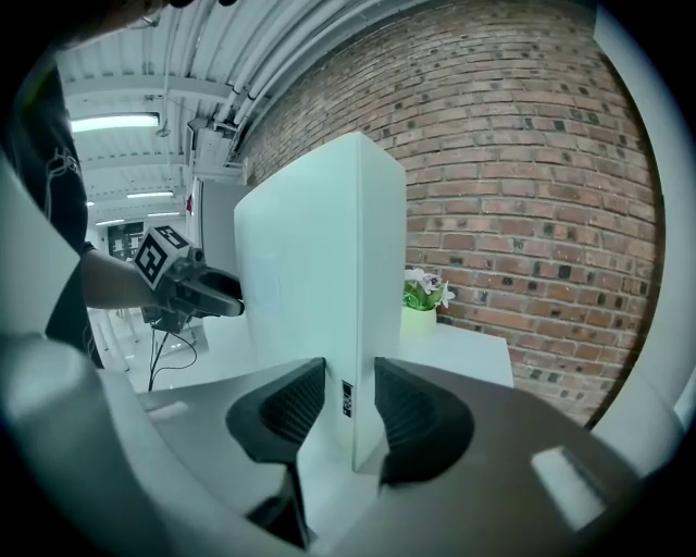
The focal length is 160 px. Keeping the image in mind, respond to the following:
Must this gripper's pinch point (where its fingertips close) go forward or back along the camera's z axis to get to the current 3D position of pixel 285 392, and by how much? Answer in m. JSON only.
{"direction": "back", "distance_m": 0.040}

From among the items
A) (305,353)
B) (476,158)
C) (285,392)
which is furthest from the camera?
(476,158)

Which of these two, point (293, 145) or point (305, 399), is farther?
point (293, 145)

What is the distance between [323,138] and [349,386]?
112.2 centimetres

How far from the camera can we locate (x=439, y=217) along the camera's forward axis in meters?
0.51

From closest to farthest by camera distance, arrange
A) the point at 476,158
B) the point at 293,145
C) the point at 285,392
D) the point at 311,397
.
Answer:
1. the point at 285,392
2. the point at 311,397
3. the point at 476,158
4. the point at 293,145

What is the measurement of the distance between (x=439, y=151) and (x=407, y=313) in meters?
0.57

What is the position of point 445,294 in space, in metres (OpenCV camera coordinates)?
(0.277, 0.051, 0.423)

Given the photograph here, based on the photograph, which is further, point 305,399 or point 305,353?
point 305,353

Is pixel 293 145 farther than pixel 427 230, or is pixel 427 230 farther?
pixel 293 145

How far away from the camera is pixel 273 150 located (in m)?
1.18

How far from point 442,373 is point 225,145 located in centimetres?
304.8

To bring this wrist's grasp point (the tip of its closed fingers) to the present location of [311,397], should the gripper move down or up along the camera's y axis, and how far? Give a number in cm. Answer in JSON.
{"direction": "down", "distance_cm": 2.7}

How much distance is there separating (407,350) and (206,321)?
0.70m

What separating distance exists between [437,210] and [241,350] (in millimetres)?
744

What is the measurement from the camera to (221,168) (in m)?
1.34

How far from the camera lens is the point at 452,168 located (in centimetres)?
44.1

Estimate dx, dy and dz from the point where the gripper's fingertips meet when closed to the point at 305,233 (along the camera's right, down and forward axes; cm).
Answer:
(-2.2, -8.2, 0.2)

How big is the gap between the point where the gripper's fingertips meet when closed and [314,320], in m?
0.03

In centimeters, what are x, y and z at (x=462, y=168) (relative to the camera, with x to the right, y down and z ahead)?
(38.3, -35.8, 42.1)

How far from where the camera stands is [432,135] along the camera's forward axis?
452 mm

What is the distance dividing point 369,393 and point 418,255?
1.833 feet

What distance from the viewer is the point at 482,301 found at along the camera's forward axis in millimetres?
450

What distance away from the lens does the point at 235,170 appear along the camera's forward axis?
1458 millimetres

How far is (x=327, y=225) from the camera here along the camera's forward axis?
3.89 inches

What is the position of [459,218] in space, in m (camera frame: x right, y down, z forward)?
(0.370, -0.191, 0.464)

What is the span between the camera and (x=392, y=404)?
0.272 feet
